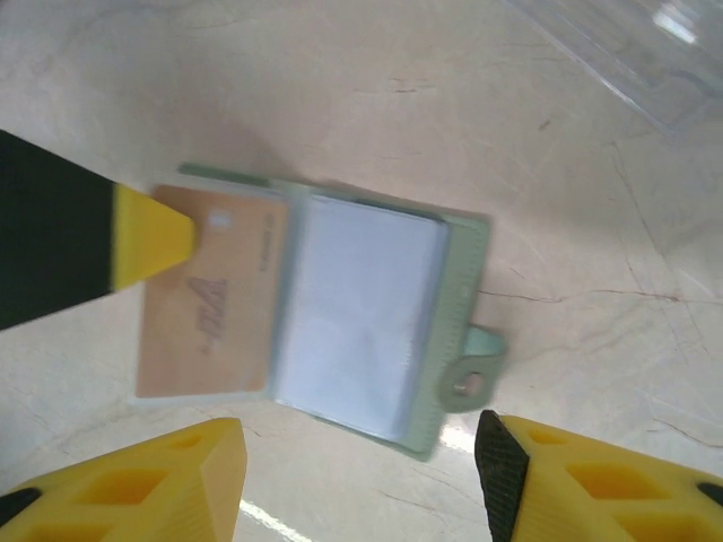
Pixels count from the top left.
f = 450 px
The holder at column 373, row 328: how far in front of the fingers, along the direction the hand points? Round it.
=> 4 in
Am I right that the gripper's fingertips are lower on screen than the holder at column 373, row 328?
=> yes
